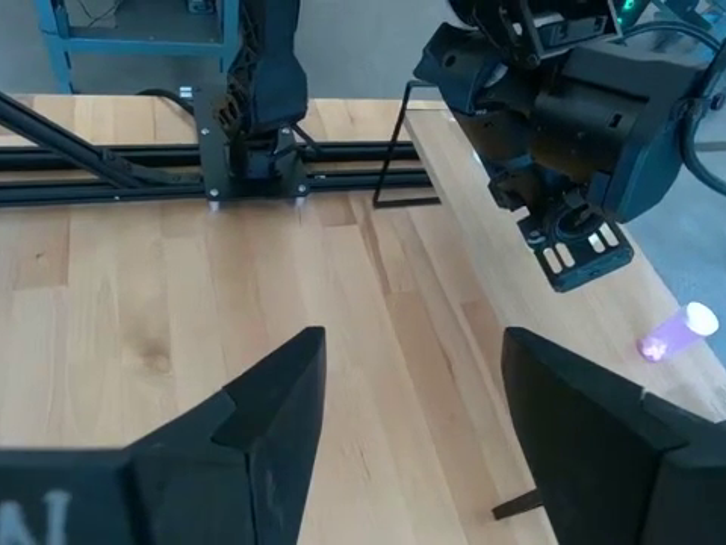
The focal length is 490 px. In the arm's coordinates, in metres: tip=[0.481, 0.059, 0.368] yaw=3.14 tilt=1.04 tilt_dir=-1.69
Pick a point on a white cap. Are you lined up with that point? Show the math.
White cap: at (701, 318)
Going straight down, the gripper lands: below the image
Offset right in the image ≈ 0.299 m
Offset up in the image ≈ 0.150 m
Image right, in the arm's axes = (cos(yaw), sin(yaw)) = (cos(3.14), sin(3.14)) = (-1.000, 0.002)
Image up, in the arm's axes = (-sin(yaw), cos(yaw)) = (-0.002, -1.000)
Move = offset right · image right + offset up · image up = 0.299 · (-1.000, 0.002) + 0.150 · (-0.002, -1.000) = (-0.299, -0.149) m
Goal = tip + move = (0.481, 0.059) + (-0.299, -0.149) = (0.182, -0.090) m
Length of the move = √((-0.299)² + (-0.149)²) = 0.334 m
Lined up (within 0.02 m)? 0.334 ≥ 0.02, so no
